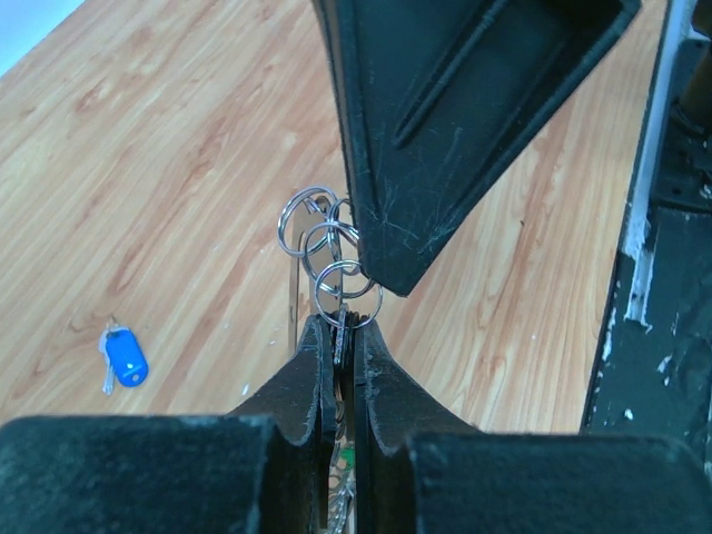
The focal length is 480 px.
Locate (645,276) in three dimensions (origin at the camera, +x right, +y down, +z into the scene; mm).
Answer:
(204, 7, 340)

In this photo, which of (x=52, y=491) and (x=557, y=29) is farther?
(x=557, y=29)

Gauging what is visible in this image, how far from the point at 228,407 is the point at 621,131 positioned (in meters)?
0.389

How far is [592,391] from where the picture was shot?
0.305m

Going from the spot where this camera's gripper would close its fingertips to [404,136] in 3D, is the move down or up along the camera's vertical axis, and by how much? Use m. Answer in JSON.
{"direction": "up", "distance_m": 0.049}

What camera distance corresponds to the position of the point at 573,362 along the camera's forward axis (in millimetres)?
316

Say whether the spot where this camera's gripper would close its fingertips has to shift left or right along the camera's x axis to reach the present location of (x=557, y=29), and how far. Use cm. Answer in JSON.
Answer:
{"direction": "right", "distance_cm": 4.9}

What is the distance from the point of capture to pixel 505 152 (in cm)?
11.2

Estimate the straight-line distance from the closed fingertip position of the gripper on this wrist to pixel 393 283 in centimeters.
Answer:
3.4

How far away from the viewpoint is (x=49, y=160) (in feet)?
1.599

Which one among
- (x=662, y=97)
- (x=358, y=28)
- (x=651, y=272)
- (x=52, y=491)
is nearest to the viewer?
(x=52, y=491)

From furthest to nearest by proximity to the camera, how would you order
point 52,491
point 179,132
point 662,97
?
point 179,132
point 662,97
point 52,491

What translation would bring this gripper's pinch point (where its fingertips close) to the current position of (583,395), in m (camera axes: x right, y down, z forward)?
(0.147, 0.063, 0.154)

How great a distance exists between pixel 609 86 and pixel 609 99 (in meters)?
0.017

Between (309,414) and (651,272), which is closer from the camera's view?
(309,414)

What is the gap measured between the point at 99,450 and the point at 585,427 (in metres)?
0.317

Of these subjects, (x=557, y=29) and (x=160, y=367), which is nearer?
(x=557, y=29)

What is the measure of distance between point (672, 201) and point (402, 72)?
339 mm

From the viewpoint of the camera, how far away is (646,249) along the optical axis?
350 millimetres

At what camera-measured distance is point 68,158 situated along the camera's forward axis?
0.485m

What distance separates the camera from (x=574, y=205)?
38.0 cm

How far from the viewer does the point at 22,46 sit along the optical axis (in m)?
0.611

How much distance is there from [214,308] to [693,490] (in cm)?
36.4

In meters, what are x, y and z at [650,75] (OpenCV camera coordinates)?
(0.271, -0.177, 0.444)

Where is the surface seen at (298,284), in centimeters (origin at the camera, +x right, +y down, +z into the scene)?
(-4.4, 1.3, 37.0)

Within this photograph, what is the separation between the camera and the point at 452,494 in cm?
3.2

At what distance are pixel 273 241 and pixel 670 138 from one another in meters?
0.333
